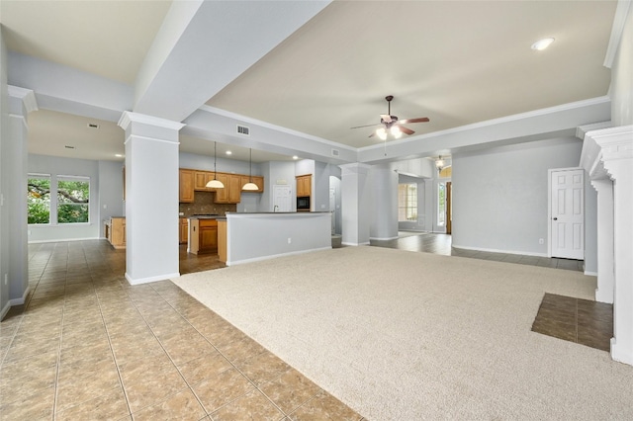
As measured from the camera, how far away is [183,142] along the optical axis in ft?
23.7

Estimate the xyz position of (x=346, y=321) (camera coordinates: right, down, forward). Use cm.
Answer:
(29, 109, 261)

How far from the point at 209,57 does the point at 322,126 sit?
358cm

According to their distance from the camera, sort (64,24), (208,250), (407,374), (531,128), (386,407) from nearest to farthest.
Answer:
1. (386,407)
2. (407,374)
3. (64,24)
4. (531,128)
5. (208,250)

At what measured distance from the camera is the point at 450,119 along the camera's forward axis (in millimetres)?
5215

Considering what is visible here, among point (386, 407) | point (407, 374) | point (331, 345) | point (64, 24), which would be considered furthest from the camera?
point (64, 24)

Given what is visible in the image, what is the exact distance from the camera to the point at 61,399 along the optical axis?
62.1 inches

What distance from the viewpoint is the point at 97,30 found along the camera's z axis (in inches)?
108

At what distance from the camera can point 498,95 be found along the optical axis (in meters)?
4.18

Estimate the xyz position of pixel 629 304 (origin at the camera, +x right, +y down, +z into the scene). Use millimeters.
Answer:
(2213, 668, 1892)

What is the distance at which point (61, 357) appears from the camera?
2.03m

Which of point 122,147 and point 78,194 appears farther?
point 78,194

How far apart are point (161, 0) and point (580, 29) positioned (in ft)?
13.1

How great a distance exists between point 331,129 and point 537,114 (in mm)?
3830

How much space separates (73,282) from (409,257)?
6.05 m

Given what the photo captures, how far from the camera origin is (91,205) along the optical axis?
30.4ft

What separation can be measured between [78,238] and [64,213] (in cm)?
91

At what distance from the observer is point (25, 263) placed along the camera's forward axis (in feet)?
11.1

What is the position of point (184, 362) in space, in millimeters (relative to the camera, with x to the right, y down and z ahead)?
(-960, 1104, 1945)

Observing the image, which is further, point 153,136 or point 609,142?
point 153,136

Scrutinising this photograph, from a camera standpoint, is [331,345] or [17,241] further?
[17,241]

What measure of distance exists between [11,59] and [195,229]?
169 inches

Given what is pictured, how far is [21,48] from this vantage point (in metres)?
3.01
